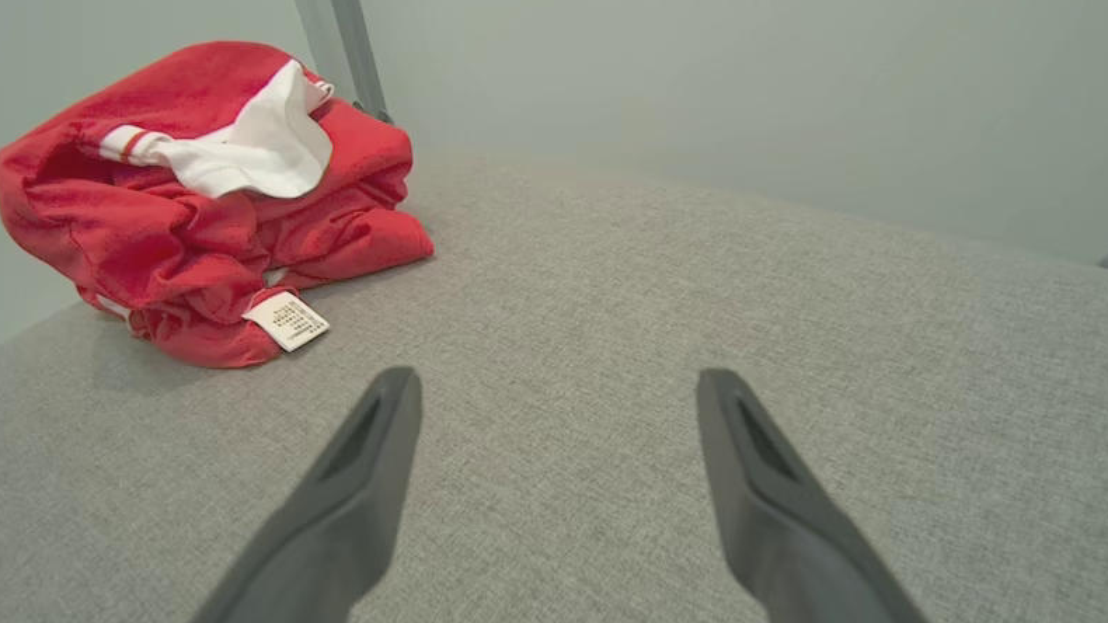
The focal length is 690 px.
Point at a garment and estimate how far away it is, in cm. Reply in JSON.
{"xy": [195, 194], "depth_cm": 32.2}
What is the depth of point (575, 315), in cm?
31.9
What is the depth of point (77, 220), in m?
0.291
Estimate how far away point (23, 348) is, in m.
0.399
